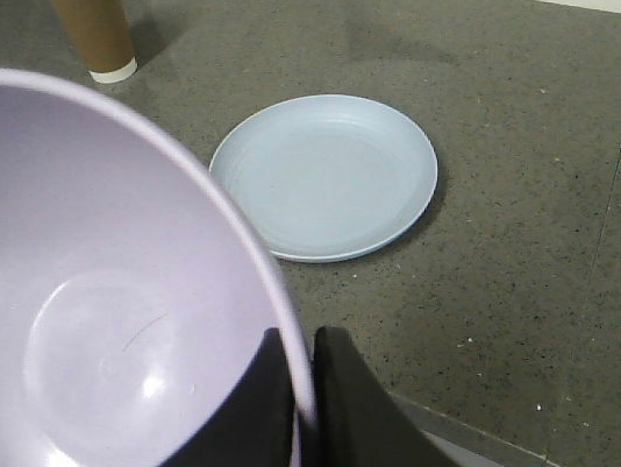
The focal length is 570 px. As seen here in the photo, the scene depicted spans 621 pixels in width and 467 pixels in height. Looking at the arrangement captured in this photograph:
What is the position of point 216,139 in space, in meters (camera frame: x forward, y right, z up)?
(0.635, -0.105, 0.105)

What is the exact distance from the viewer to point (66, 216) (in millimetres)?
152

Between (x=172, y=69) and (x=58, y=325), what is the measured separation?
62.2 cm

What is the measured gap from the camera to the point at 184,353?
0.156m

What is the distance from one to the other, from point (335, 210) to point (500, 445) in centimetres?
24.5

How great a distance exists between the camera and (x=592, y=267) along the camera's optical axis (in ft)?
1.602

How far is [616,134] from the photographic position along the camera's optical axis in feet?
1.919

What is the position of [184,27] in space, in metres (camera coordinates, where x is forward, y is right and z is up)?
(0.791, -0.175, 0.286)

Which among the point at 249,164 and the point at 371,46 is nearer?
the point at 249,164

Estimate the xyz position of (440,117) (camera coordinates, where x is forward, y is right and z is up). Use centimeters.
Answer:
(62.6, 14.1, 12.8)

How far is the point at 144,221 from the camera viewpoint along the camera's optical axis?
149mm

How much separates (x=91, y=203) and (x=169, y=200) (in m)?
0.023

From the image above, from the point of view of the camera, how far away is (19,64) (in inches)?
29.92

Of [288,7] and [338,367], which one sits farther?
[288,7]

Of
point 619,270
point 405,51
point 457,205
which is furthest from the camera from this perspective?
point 405,51

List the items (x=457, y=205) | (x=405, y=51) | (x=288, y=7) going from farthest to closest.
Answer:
(x=288, y=7)
(x=405, y=51)
(x=457, y=205)

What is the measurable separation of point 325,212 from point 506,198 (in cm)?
17.2

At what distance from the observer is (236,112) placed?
66.3 centimetres

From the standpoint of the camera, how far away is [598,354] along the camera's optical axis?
438 mm

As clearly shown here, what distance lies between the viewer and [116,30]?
674 mm

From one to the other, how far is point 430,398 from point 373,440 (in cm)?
37.3

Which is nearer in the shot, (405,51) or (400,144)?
(400,144)

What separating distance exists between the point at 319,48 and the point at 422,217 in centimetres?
30.8
